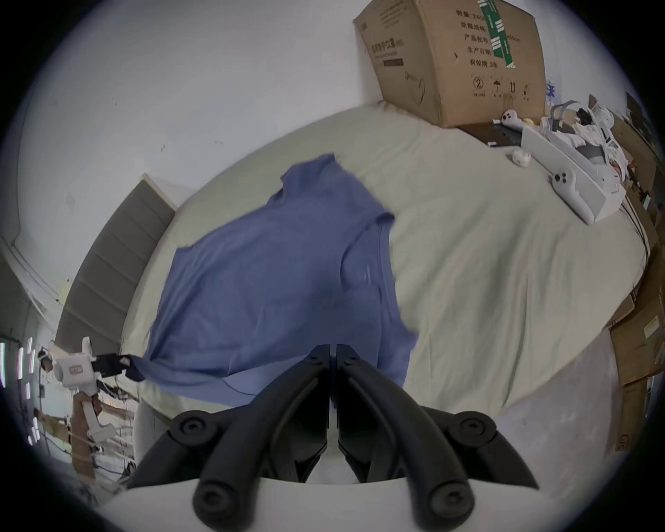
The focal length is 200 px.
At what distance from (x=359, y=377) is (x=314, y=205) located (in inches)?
14.05

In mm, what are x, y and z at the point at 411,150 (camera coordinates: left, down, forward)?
(-188, -275, 390)

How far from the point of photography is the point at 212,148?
86.5cm

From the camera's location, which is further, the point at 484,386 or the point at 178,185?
the point at 178,185

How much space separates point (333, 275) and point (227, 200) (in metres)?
0.570

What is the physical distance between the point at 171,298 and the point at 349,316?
1.593ft

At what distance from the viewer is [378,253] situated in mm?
263

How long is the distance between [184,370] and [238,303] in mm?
176

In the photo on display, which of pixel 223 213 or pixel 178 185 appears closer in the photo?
pixel 223 213

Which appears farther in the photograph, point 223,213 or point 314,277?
point 223,213

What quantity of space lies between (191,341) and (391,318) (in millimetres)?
358

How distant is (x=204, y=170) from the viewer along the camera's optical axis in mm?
960

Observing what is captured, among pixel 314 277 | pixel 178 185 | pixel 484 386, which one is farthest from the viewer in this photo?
pixel 178 185

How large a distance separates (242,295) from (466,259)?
0.344 m

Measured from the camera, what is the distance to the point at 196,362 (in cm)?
25.9

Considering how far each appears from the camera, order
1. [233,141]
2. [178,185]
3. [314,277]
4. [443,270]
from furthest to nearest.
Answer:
[178,185] → [233,141] → [314,277] → [443,270]

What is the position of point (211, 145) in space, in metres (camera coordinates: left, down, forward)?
(0.693, -0.693, 0.851)

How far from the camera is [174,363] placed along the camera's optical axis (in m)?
0.276

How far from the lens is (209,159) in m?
0.912

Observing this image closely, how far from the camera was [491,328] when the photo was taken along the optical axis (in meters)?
0.162

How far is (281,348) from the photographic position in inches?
9.19

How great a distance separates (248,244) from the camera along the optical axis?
384mm

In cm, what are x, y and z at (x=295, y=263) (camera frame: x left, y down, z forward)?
(5.9, -0.5, 31.4)
